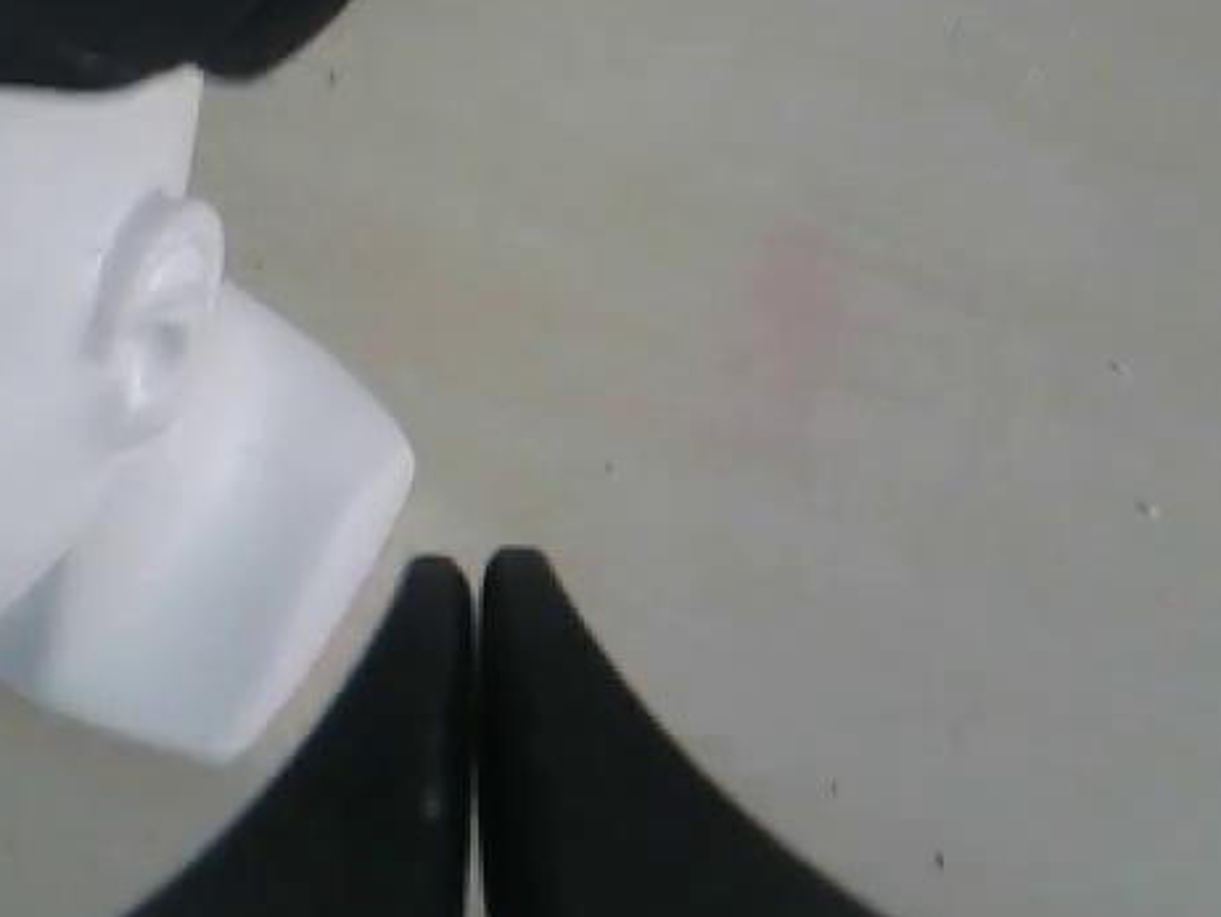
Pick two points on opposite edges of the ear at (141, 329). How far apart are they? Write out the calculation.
Real size ≈ 4.8 cm
Endpoints: (102, 431), (193, 198)
Size in the image = √((193 − 102)² + (431 − 198)²) = 250 px
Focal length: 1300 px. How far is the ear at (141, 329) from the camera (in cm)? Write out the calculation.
Depth = focal length × real size / size in the image = 1300 × 4.8 / 250 = 25.0 cm
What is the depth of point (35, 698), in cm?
40.9
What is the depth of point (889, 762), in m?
0.421
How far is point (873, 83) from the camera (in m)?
0.537
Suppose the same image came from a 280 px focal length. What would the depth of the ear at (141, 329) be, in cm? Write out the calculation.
Depth = focal length × real size / size in the image = 280 × 4.8 / 250 = 5.4 cm
